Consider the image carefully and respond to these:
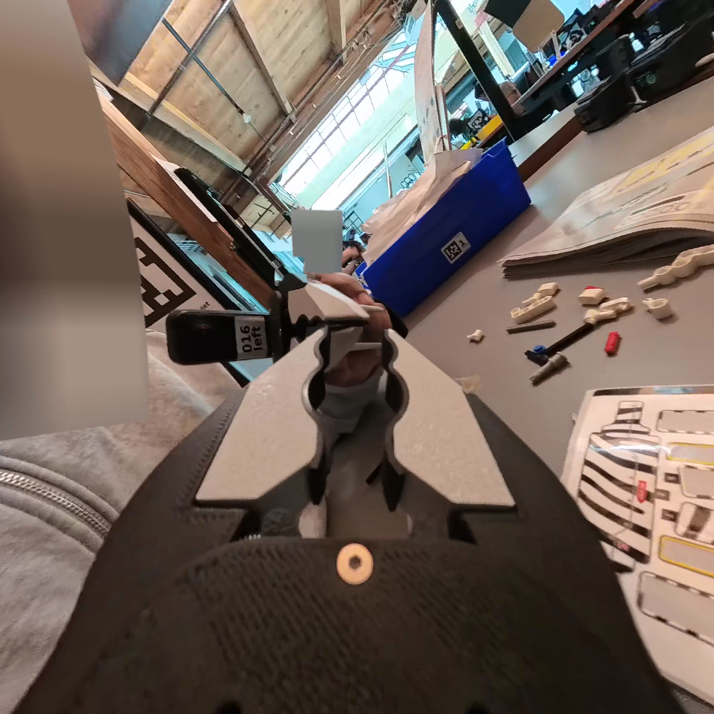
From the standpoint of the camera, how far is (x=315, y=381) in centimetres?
10.0

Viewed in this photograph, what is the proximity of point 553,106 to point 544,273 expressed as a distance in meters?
3.321

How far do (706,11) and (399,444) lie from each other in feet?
2.145

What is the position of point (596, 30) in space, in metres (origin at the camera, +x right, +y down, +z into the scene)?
(1.262, -1.721, 1.578)

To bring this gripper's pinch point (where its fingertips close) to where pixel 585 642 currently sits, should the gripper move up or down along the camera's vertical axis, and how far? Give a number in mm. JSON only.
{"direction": "down", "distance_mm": 54}

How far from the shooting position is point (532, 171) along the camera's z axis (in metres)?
0.607

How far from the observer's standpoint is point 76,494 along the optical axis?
0.566 feet

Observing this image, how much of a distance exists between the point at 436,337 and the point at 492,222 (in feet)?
0.806

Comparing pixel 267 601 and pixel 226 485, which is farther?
pixel 226 485

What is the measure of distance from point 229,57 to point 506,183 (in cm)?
496.0

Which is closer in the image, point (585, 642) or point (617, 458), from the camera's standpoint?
point (585, 642)

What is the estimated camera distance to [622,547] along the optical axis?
10.5 cm

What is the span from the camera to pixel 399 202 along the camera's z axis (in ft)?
1.641

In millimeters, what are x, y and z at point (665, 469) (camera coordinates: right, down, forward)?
(115, 42, 111)

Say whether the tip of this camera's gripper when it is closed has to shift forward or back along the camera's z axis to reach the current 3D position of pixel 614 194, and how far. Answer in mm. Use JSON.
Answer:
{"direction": "forward", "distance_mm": 116}

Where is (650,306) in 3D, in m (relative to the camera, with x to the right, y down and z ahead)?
(0.161, -0.028, 0.165)

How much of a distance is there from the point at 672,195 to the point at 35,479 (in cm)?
42.2

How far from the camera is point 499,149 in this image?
0.448 m

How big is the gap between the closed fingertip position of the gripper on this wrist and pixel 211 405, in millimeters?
224

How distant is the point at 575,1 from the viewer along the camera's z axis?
418.6cm

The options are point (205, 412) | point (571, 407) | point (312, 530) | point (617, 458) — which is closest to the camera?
point (617, 458)

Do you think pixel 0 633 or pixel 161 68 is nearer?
pixel 0 633

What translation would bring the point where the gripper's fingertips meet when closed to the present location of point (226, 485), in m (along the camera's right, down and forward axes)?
(-0.029, 0.043, -0.087)

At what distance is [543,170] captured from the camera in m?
0.561

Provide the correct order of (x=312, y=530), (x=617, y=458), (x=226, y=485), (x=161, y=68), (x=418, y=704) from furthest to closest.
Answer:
(x=161, y=68), (x=312, y=530), (x=617, y=458), (x=226, y=485), (x=418, y=704)

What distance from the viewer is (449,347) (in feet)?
1.033

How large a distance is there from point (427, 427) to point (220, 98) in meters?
5.590
